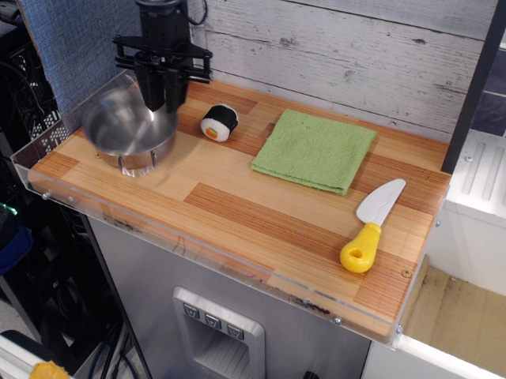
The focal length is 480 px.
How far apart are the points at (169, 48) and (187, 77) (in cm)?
3.3
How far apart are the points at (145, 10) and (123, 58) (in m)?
0.063
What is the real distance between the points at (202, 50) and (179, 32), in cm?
2.8
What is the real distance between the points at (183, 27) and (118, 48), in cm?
6.8
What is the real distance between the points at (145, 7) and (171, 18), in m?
0.027
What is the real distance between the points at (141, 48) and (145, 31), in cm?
1.8
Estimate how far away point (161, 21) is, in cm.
43.2
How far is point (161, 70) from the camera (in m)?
0.470
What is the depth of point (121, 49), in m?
0.474
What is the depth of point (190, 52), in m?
0.450
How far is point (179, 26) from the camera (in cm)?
45.4
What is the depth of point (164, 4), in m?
0.418
